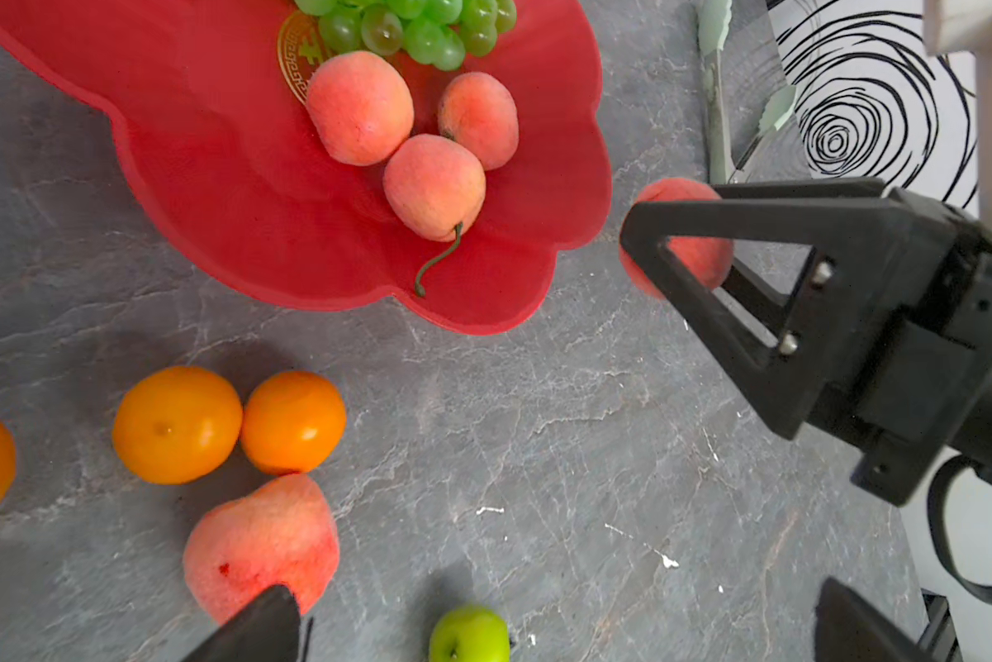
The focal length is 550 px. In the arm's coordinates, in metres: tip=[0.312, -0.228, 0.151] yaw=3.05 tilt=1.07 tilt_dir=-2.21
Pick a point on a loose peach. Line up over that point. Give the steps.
Loose peach: pixel (262, 548)
Going straight down, the gripper lands at: (315, 570)
Error right in the picture: about -0.017 m
Error up in the picture: about 0.007 m
Picture right, in the arm's axes = (cos(yaw), sin(yaw)) = (cos(3.05), sin(3.05)) = (-0.996, 0.091)
Picture up, in the arm's axes = (-sin(yaw), cos(yaw)) = (-0.091, -0.996)
Move = error right * picture right + error up * picture up = -0.017 * (-0.996, 0.091) + 0.007 * (-0.091, -0.996) = (0.016, -0.009) m
Goal = tip + move = (0.312, -0.228) + (0.016, -0.009) = (0.328, -0.237) m
Length of the move = sqrt(0.016^2 + (-0.009)^2) = 0.018 m
Lined up already (within 0.02 m)? 0.018 < 0.02, so yes
